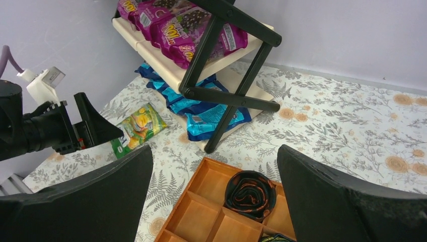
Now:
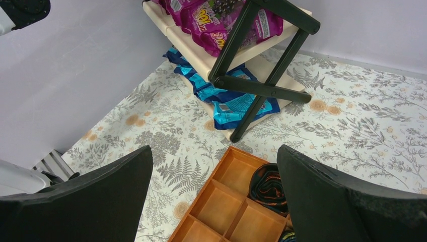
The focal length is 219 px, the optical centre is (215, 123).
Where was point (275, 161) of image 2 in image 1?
[250, 168]
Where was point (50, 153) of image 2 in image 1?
[9, 178]
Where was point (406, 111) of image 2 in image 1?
[363, 115]
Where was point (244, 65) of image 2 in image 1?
[215, 78]
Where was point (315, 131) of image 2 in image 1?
[285, 137]
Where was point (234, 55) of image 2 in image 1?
[203, 67]
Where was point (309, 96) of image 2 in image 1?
[278, 105]
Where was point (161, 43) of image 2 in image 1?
[132, 59]
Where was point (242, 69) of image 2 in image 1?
[213, 82]
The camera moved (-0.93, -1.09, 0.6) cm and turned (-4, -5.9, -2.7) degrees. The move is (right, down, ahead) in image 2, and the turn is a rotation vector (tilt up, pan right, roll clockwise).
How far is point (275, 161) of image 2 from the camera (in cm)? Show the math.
Match in image 1: (250, 168)
Lens distortion: small
With the camera's turn undone = (250, 168) rotated by (4, 5.9, 2.7) degrees = (271, 155)
Shift in y = 155 - 161 = -6 px, too small to triangulate
Depth ~ 50.4 cm
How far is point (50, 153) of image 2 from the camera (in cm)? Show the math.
Match in image 1: (9, 178)
Lens distortion: small
With the camera's turn undone = (9, 178) rotated by (4, 5.9, 2.7) degrees = (48, 150)
Shift in y = 150 - 153 = -3 px, too small to triangulate
Depth ~ 71.0 cm
